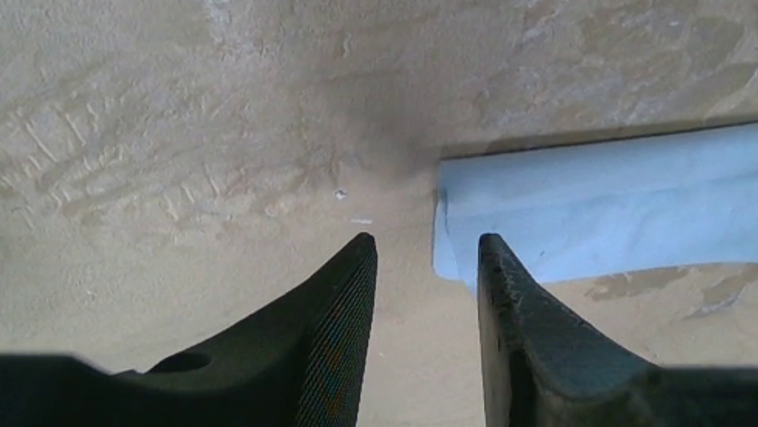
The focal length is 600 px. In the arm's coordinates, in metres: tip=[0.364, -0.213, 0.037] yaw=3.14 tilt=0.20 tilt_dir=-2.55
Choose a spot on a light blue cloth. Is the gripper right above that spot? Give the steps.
Light blue cloth: at (740, 194)
Where the gripper would land: (416, 183)
Error right in the image ~ 0.101 m
Error up in the image ~ -0.020 m
Image right, in the arm's axes = (cos(yaw), sin(yaw)) = (cos(3.14), sin(3.14)) = (-1.000, 0.002)
Image up, in the arm's axes = (-sin(yaw), cos(yaw)) = (-0.002, -1.000)
Move = error right * image right + error up * image up = 0.101 * (-1.000, 0.002) + (-0.020) * (-0.002, -1.000) = (-0.101, 0.020) m
New position = tip + move = (0.364, -0.213) + (-0.101, 0.020) = (0.263, -0.193) m
Length of the move = sqrt((-0.101)**2 + 0.020**2) = 0.103 m
Lined up (within 0.02 m)? 0.103 >= 0.02, so no
